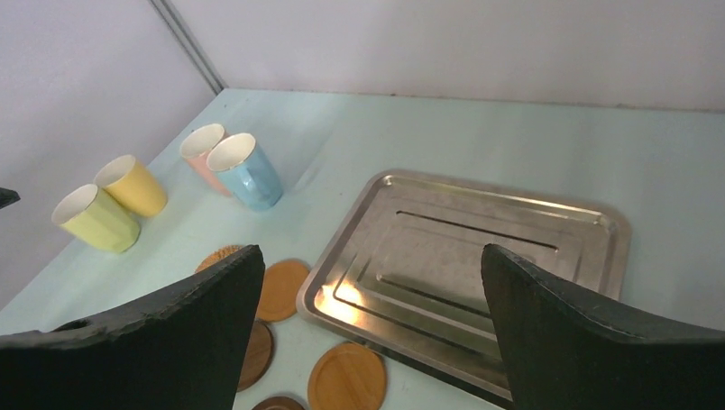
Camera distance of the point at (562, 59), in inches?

22.1

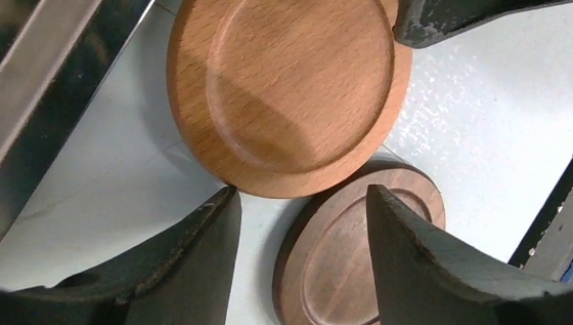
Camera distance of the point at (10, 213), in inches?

4.5

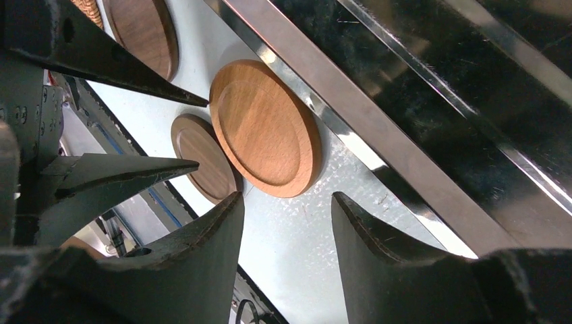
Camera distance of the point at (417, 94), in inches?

4.4

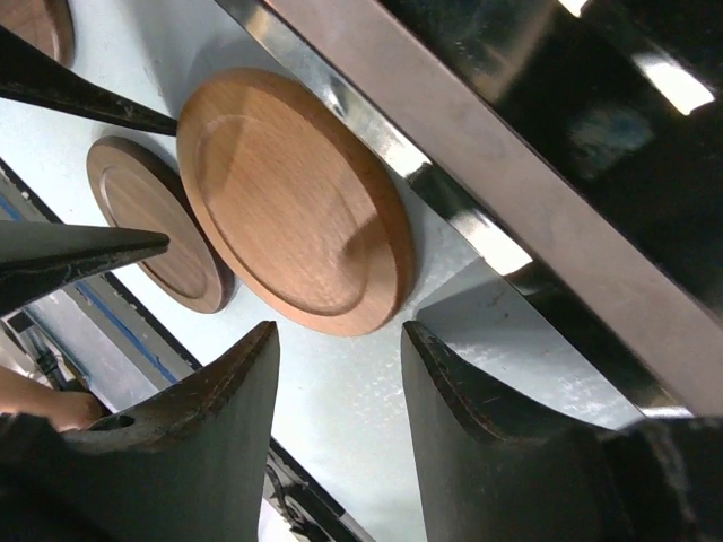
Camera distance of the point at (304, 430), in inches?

10.5

